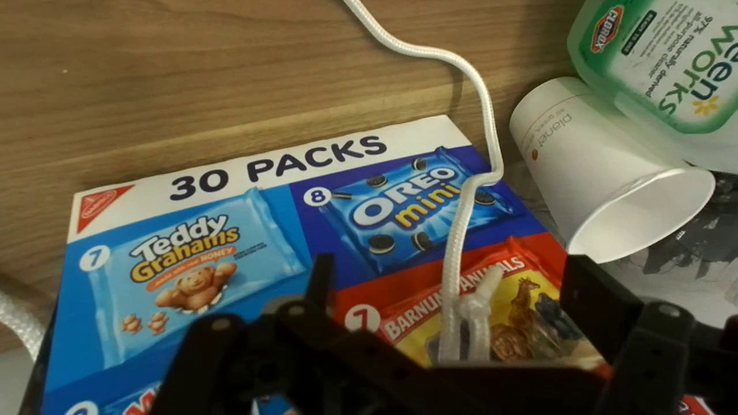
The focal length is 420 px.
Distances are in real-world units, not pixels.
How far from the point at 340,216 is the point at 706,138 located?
0.587ft

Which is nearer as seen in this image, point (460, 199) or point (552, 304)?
point (552, 304)

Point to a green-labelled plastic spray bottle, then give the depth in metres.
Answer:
[657,69], 0.213 metres

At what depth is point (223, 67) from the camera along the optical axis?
22.8 cm

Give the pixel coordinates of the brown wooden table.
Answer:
[173,69]

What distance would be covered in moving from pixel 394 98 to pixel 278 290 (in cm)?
14.9

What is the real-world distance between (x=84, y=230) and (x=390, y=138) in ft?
0.591

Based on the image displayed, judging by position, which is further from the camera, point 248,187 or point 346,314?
point 248,187

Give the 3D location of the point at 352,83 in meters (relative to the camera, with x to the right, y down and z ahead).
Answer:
(-0.011, -0.077, 0.258)

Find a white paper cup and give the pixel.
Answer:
(611,167)

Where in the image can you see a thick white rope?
(20, 323)

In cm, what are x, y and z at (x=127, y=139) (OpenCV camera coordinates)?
(-13.8, -4.0, 24.0)

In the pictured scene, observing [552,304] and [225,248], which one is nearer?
[552,304]

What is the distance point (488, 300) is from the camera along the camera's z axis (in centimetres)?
17.5

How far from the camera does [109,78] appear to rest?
21.5 cm

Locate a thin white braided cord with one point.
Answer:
(490, 124)

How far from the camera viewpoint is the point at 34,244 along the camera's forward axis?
27.1 centimetres

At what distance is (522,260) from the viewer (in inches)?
7.71

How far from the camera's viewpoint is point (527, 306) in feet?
0.587

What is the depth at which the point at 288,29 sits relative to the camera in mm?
224

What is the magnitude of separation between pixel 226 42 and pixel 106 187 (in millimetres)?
112

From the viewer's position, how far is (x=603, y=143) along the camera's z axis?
0.236m
